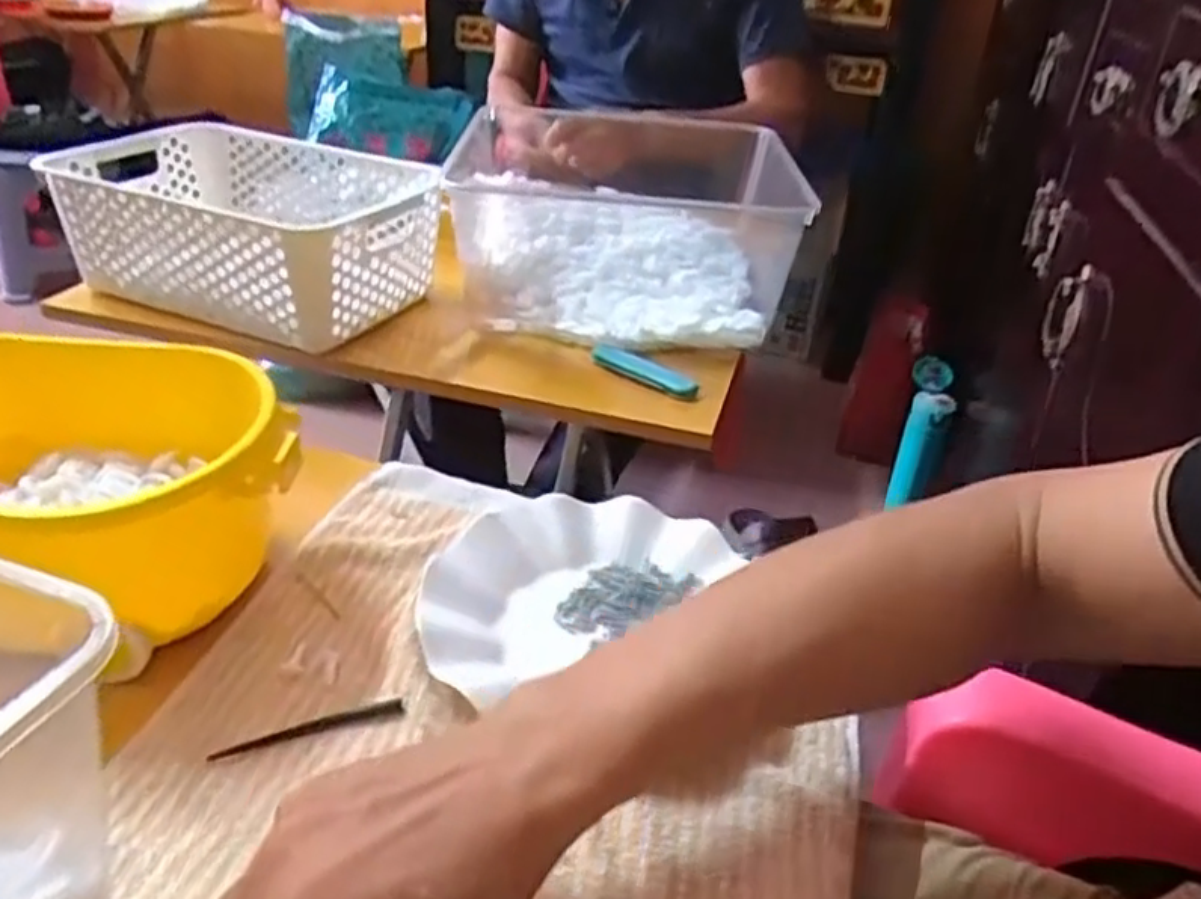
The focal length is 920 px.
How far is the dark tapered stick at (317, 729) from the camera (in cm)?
42.0
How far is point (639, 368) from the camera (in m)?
0.75
